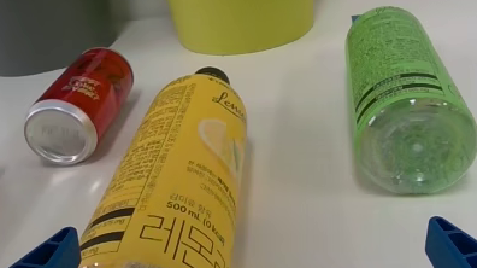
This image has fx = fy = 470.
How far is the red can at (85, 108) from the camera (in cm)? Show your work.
Actual size ≈ 5.1 cm
Edges: (50, 86), (110, 124)
Size in pixels = √((110 − 50)² + (124 − 86)²) = 71 px
Distance from the camera = focal length × actual size / size in pixels = 470 × 5.1 / 71 = 33.8 cm
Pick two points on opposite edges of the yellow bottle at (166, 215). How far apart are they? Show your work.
Actual size ≈ 5.9 cm
Edges: (103, 197), (234, 235)
Size in pixels = √((234 − 103)² + (235 − 197)²) = 136 px
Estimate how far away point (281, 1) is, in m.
0.478
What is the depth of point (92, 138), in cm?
33.2
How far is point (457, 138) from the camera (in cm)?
24.3
